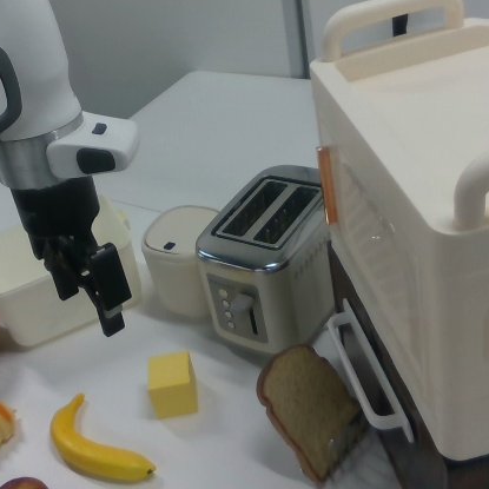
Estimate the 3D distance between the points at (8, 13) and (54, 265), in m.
0.283
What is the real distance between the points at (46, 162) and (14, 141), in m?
0.031
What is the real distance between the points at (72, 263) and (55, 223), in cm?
5.0
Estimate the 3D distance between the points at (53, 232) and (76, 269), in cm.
4.6
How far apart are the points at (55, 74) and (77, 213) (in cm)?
12.8
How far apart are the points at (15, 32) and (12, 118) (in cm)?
6.7
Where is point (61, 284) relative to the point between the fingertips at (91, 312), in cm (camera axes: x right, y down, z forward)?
-3.3, -2.7, 2.1
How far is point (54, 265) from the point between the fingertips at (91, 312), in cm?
6.2
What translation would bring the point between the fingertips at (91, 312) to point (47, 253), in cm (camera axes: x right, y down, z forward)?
-4.1, -6.2, -2.5
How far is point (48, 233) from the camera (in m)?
0.646
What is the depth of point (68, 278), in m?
0.760
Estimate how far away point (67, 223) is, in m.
0.643
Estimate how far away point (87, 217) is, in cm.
65.4
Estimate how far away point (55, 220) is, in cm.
63.9
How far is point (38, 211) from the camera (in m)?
0.636
